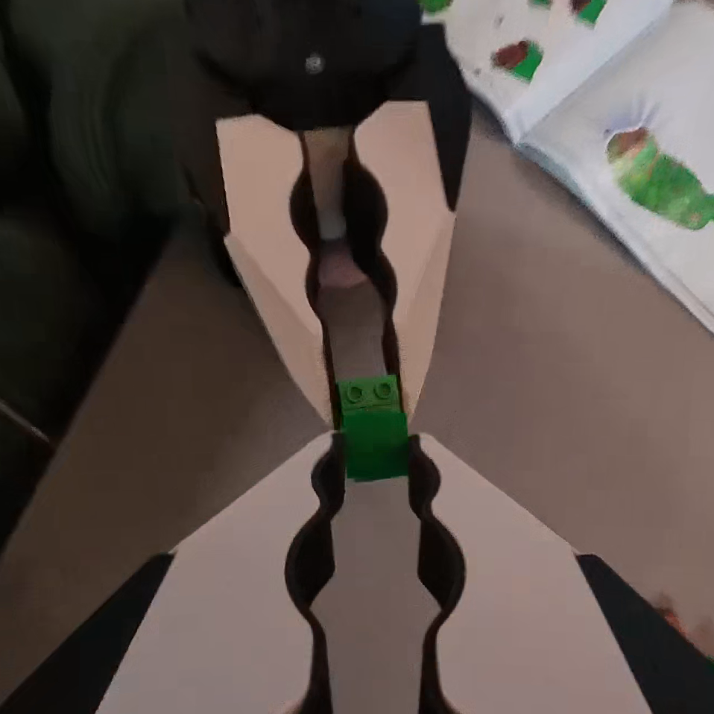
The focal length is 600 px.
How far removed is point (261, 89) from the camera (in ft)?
0.695

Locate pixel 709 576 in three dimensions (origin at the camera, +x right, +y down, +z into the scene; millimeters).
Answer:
(165, 103, 257)

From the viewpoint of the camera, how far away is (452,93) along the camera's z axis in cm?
21.1

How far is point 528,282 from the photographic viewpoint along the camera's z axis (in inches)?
12.26

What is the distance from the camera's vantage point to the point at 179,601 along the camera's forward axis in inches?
3.23

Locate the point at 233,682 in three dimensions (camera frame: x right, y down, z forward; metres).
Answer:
(-0.015, 0.041, 0.068)

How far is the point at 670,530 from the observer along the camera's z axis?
26.5 cm

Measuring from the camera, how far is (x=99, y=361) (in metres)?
0.316

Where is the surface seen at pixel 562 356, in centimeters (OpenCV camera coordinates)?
(10.1, 0.3, 29.7)

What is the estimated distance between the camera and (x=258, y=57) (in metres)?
0.213

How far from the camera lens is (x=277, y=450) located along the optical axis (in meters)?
0.279

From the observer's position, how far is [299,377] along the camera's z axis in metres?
0.174
